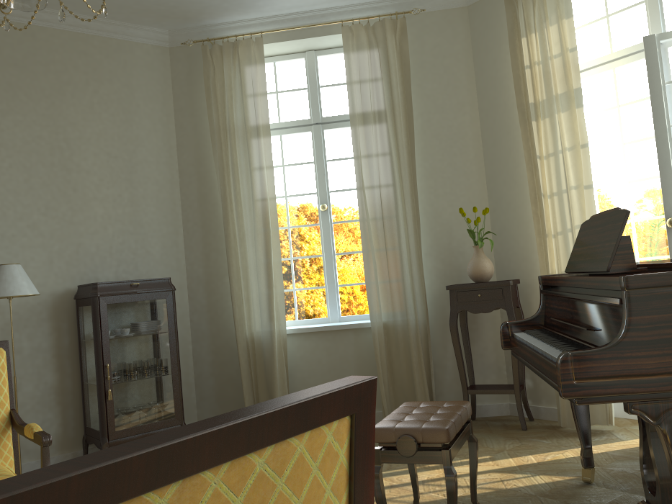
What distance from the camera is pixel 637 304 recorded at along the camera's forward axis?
2183 mm

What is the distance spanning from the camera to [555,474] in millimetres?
3734

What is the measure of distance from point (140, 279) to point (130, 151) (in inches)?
43.3

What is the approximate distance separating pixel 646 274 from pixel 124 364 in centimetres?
374

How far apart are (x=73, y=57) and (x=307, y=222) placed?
242 cm

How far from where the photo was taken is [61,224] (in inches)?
200

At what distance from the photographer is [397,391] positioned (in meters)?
5.34

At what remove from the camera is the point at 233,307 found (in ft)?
17.7

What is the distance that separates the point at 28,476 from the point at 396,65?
5.20 meters

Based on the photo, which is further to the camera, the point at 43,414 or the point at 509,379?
the point at 509,379

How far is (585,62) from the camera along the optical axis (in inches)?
197

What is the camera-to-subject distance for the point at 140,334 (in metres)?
4.83

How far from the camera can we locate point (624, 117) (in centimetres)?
477

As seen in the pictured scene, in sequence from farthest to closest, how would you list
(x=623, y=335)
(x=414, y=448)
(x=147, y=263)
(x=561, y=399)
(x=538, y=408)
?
(x=147, y=263) → (x=538, y=408) → (x=561, y=399) → (x=414, y=448) → (x=623, y=335)

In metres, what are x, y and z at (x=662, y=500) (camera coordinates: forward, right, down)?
(2.78, 1.41, 1.08)

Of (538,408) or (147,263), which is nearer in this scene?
(538,408)

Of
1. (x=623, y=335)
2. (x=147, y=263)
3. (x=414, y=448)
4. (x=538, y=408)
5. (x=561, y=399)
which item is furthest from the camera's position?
(x=147, y=263)

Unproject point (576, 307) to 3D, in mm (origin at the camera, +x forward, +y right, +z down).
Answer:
(2937, 1104, 253)

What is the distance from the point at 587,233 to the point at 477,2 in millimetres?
3060

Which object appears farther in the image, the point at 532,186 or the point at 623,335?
the point at 532,186

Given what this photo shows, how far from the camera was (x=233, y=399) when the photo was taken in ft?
18.4

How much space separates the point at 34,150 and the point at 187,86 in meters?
1.46

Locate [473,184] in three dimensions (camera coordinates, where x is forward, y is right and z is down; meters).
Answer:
(5.42, 1.17, -0.57)
